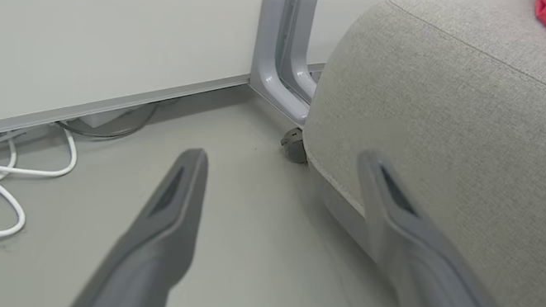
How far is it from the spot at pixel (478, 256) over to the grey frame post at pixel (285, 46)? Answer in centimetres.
51.3 cm.
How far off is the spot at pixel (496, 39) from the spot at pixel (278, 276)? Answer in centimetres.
36.7 cm.
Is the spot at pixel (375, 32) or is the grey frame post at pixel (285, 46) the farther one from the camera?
The grey frame post at pixel (285, 46).
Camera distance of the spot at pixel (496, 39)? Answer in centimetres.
33.4 cm.
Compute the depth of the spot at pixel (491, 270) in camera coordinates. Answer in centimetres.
33.7 cm.
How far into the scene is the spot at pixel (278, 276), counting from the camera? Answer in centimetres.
51.9 cm.
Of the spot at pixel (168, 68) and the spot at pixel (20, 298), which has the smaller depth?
The spot at pixel (20, 298).
